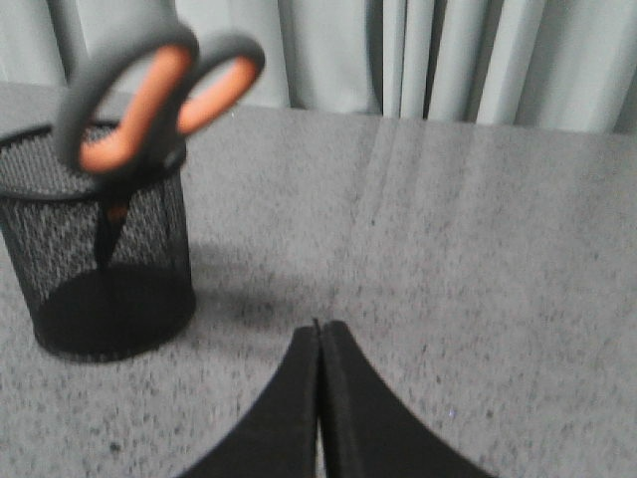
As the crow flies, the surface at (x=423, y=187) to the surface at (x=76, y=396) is 29.8cm.
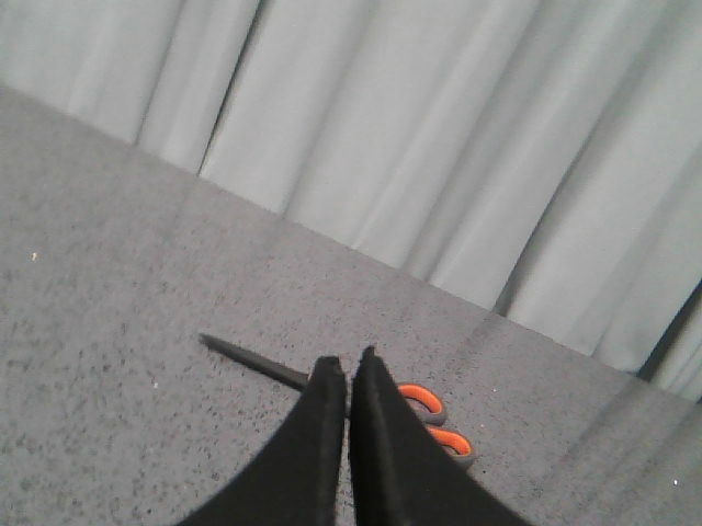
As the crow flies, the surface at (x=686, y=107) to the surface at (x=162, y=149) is 57.1cm.
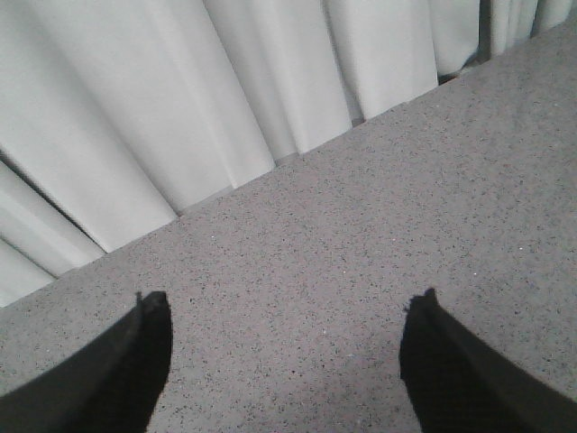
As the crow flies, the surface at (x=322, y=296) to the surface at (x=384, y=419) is 13.9cm.
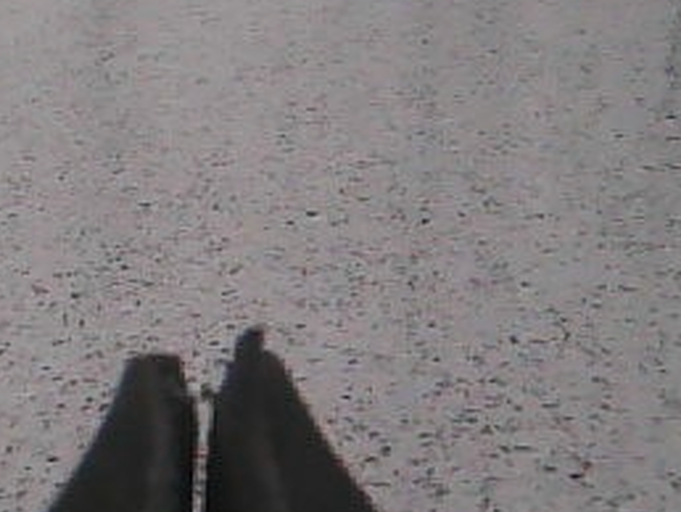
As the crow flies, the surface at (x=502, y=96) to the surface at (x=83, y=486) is 36.4cm.
